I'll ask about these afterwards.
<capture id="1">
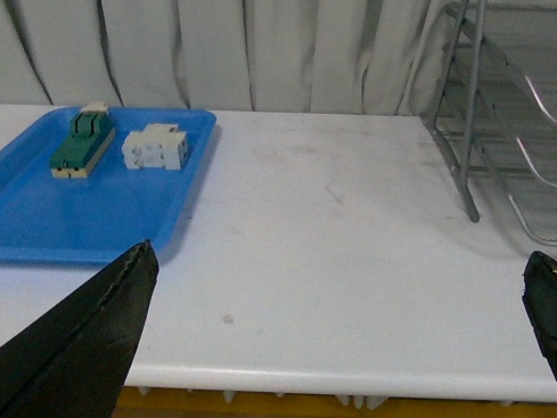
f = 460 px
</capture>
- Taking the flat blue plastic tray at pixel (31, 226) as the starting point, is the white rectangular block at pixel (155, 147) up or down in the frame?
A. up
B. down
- A
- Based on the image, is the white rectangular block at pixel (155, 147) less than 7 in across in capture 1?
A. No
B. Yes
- B
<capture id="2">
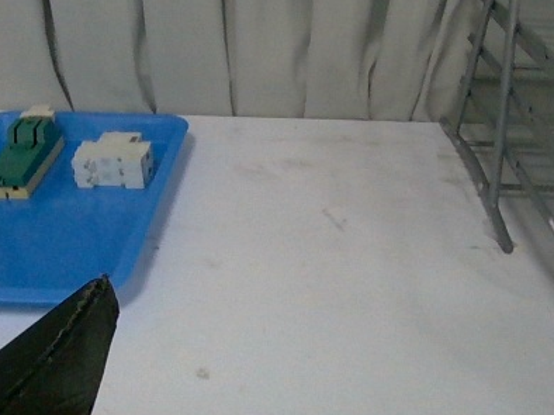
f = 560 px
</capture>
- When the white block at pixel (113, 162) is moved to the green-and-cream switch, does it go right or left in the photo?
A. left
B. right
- A
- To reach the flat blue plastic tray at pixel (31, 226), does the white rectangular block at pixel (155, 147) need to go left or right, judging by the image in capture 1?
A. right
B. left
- B
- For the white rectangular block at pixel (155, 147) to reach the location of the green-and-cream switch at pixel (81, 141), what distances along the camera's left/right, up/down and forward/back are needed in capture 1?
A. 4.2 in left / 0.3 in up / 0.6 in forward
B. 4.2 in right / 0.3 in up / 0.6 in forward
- A
